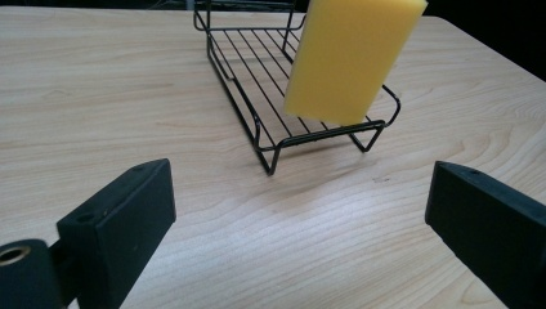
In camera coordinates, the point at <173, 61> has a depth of 0.325 m.
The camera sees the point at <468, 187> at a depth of 0.077 m.
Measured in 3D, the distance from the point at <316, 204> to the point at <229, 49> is 0.241 m.
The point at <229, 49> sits 0.365 m from the camera.
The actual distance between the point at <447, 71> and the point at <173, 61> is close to 0.418 m.
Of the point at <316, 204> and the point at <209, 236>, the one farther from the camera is the point at <316, 204>.
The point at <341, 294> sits 0.187 m from the camera.
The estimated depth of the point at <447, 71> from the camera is 0.449 m.
